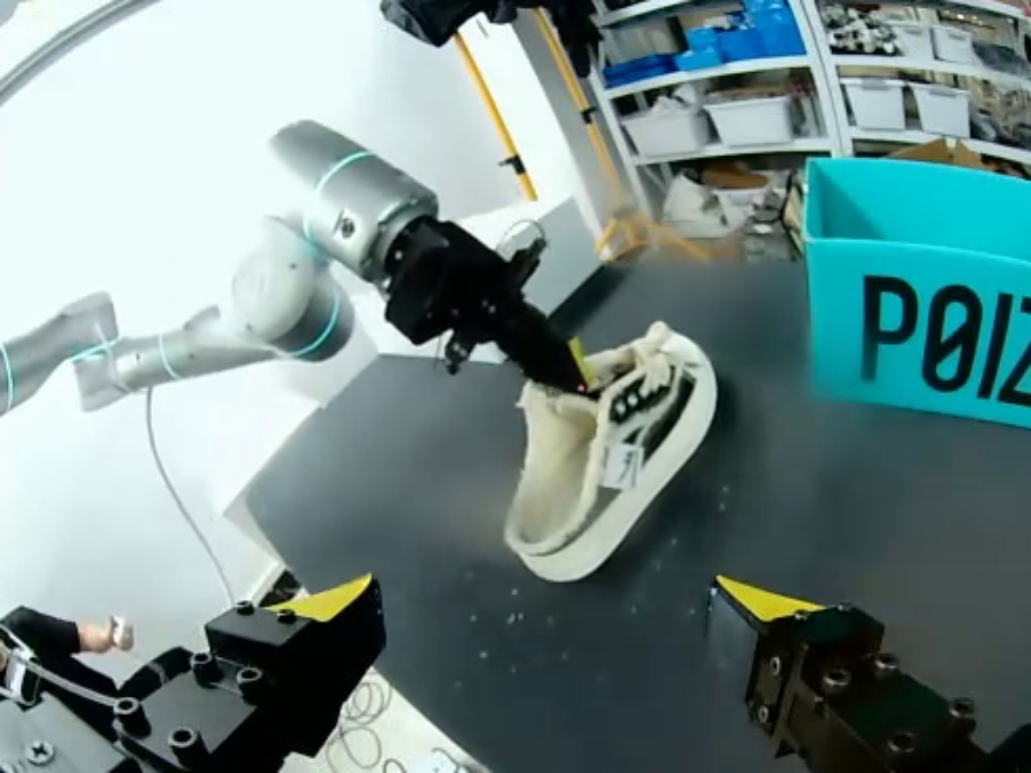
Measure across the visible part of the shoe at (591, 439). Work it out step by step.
Physical size ≈ 13.6 cm
Edge pixels: (526, 386), (658, 493)
Size in pixels = √((658 - 526)² + (493 - 386)²) = 170 px
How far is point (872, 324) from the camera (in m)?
0.27
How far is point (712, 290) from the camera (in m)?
0.55
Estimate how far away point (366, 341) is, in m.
1.66
